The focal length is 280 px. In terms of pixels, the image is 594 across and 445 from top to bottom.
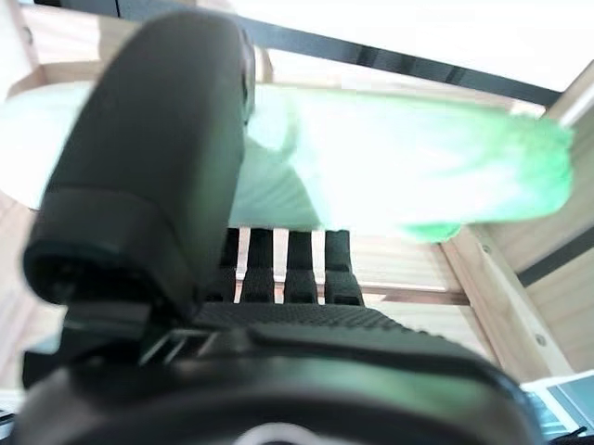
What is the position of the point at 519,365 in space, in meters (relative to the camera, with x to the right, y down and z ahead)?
(0.166, 0.098, 0.188)

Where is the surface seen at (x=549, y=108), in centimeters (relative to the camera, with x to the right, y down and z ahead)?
(17.9, -7.4, 18.0)

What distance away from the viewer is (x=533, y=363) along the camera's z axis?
18.0 centimetres

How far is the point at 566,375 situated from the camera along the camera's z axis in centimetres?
17.0

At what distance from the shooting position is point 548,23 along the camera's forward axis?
144 millimetres

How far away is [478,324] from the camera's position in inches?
8.67

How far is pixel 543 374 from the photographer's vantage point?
174 mm

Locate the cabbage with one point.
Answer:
(418,167)

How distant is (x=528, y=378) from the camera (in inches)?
7.14

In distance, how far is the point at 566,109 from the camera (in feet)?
0.563

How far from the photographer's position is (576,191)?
17.9 cm
